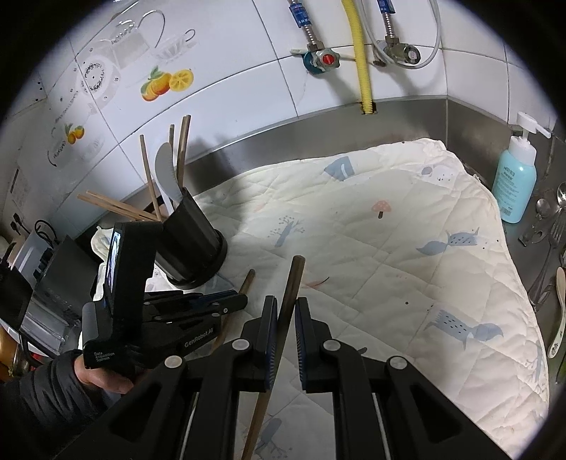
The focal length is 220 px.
- far object the surface at [178, 178] vs the darker chopstick near [293, 279]: surface at [178, 178]
- point-to-point distance the darker chopstick near [293, 279]–the surface at [322, 146] (cm): 28.6
- true distance the surface at [278, 175] to the surface at [178, 178] (cm): 16.1
